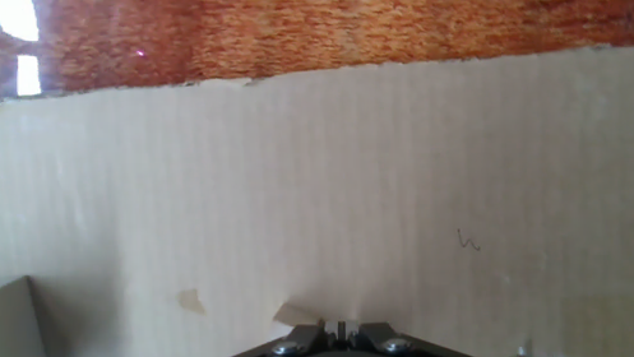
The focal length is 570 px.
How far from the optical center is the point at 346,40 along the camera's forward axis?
262 mm

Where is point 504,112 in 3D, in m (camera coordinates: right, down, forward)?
(0.082, -0.029, 0.249)

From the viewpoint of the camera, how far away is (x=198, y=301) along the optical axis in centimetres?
29.0

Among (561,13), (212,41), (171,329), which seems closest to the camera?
(561,13)

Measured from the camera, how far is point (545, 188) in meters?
0.249

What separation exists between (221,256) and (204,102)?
0.075m

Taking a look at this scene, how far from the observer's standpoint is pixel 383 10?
25.7cm

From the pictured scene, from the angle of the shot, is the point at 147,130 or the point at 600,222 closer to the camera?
the point at 600,222

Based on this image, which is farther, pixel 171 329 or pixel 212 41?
pixel 171 329

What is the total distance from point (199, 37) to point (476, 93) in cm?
13.1

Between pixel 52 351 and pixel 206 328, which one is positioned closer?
pixel 206 328

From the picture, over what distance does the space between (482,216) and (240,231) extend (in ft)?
0.376

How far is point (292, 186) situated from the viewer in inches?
10.72

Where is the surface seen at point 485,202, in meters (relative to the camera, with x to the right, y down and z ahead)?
(0.076, 0.011, 0.255)

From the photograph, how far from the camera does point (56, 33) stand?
0.290 m

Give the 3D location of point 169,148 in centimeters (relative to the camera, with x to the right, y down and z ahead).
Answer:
(-7.1, -1.4, 28.3)

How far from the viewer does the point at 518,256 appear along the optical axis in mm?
256

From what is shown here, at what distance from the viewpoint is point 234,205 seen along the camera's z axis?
0.279 m

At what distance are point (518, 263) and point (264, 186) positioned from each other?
0.122 meters

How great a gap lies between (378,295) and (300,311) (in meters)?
0.039

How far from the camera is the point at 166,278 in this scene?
292 millimetres

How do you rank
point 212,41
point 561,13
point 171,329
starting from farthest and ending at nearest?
point 171,329 → point 212,41 → point 561,13

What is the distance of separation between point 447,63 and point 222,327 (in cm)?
16.7
